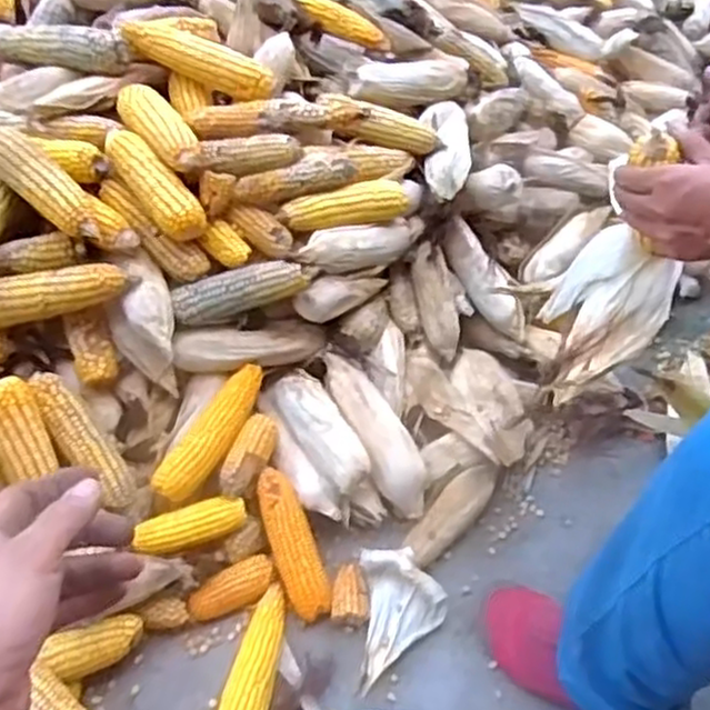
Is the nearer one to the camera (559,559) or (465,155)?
(559,559)

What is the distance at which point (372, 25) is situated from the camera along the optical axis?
1.164m

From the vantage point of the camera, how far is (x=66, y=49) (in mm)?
1002

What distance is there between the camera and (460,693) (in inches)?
32.56

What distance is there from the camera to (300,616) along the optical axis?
87.1cm

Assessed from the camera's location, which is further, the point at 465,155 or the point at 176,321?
the point at 465,155

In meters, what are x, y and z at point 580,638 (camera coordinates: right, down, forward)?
(0.202, 0.253, 0.699)

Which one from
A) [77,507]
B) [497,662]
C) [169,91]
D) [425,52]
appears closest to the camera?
[77,507]

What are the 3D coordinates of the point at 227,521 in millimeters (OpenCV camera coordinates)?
(-143, 187, 897)

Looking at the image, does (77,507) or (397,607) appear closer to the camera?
(77,507)

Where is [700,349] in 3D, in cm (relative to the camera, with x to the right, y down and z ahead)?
(50.7, -0.8, 111.4)

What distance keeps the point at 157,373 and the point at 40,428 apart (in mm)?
142

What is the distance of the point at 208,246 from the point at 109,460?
0.265 meters

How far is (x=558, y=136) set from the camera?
1.264 meters

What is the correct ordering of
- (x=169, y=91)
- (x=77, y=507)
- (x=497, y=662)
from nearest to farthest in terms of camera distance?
1. (x=77, y=507)
2. (x=497, y=662)
3. (x=169, y=91)

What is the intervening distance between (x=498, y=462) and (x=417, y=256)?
294 millimetres

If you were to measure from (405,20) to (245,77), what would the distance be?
365mm

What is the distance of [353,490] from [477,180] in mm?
453

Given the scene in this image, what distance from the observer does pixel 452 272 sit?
1.066m

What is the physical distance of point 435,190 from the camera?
1.031 meters

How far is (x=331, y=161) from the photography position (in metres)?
0.940

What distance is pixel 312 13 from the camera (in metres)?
1.135

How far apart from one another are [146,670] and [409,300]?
54.0 centimetres
